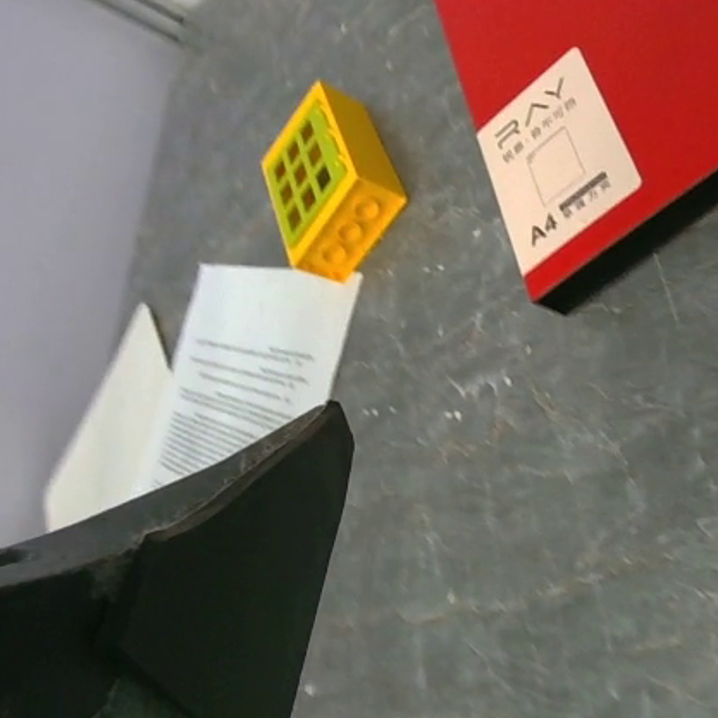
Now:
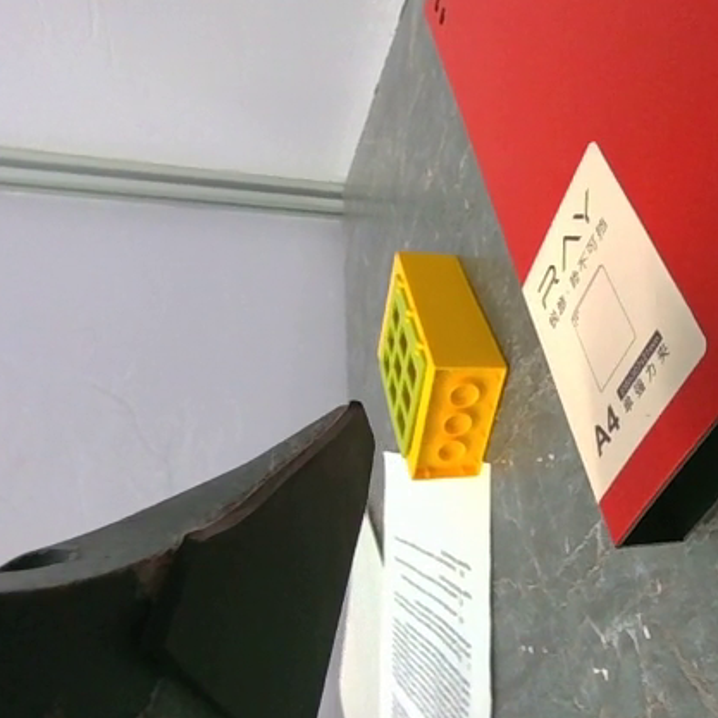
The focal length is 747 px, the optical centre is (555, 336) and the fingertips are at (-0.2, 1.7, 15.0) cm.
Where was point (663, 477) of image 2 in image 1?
[583, 262]
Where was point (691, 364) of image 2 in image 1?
[625, 194]
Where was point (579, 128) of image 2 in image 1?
[565, 35]
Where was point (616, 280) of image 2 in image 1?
[576, 138]
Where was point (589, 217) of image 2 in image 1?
[560, 95]
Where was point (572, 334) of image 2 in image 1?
[525, 168]
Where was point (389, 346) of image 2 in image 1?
[289, 157]
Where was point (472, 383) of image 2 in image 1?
[375, 202]
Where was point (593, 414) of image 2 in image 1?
[532, 218]
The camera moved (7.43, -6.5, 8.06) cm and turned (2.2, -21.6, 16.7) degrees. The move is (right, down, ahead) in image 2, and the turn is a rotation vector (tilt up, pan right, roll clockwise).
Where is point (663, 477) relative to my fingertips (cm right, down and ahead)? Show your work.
Match in image 1: (583, 262)
Lens distortion: small
With the camera's turn undone = (583, 262) rotated by (-2.2, 21.6, -16.7) degrees = (857, 237)
Shift in y = 237 - 477 = -240 px
Pixels from centre = 237 - 336 = -99 px
Depth = (focal length · move down - pixels from centre · move ahead) / shift = (747 · (-6.5) - (-99) · 8.06) / (-240) = (-4855.5 - (-797.94)) / (-240) = -4057.56 / (-240) = 16.9 cm
Right of the camera = (x - centre x) · depth / focal length = (663 - 555) · 16.9 / 747 = 2.4 cm
Down from the camera = (y - centre y) · depth / focal length = (477 - 336) · 16.9 / 747 = 3.2 cm
Offset = (right, down, depth) - fingertips = (2.4, 3.2, 16.9) - (-0.2, 1.7, 15.0) = (2.6, 1.5, 1.9) cm
If I closed now, would that point be between the fingertips? no
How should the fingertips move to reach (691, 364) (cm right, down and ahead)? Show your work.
Match in image 1: (625, 194)
Lens distortion: small
With the camera's turn undone = (625, 194) rotated by (-2.2, 21.6, -16.7) degrees = (882, 151)
Shift in y = 151 - 364 = -213 px
Pixels from centre = 151 - 336 = -185 px
Depth = (focal length · move down - pixels from centre · move ahead) / shift = (747 · (-6.5) - (-185) · 8.06) / (-213) = (-4855.5 - (-1491.1)) / (-213) = -3364.4 / (-213) = 15.8 cm
Right of the camera = (x - centre x) · depth / focal length = (691 - 555) · 15.8 / 747 = 2.9 cm
Down from the camera = (y - centre y) · depth / focal length = (364 - 336) · 15.8 / 747 = 0.6 cm
Offset = (right, down, depth) - fingertips = (2.9, 0.6, 15.8) - (-0.2, 1.7, 15.0) = (3.1, -1.1, 0.8) cm
If I closed now, would that point be between the fingertips? maybe
